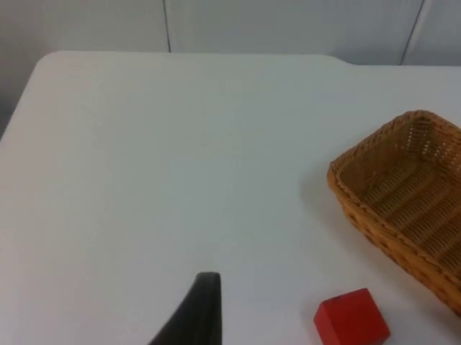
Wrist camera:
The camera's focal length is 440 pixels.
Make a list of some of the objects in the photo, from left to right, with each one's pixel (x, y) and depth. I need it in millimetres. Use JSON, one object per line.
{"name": "red cube", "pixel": [353, 318], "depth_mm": 411}
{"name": "brown wicker basket", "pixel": [400, 186], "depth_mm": 557}

